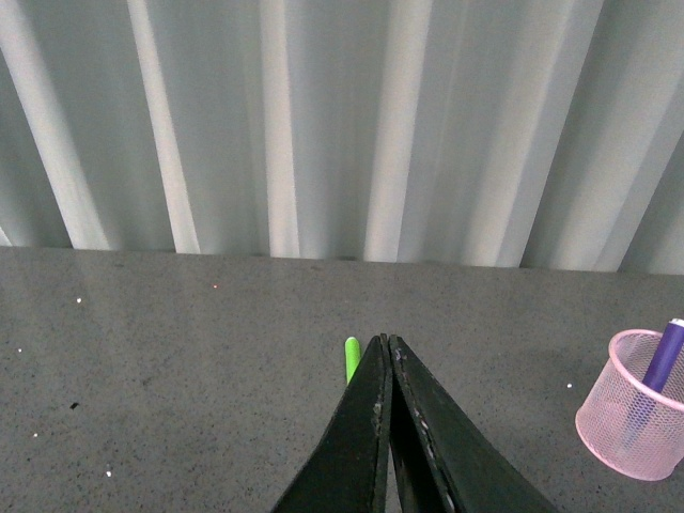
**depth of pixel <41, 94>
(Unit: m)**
0.524 m, roughly.

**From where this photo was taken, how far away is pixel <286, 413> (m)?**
It's roughly 0.408 m from the lens.

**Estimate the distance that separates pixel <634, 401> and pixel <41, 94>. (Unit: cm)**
Roughly 71.4 cm in a straight line.

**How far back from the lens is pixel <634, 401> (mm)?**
It's about 344 mm away.

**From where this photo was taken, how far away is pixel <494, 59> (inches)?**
It's roughly 20.8 in from the lens.

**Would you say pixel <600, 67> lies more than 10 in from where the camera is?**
yep

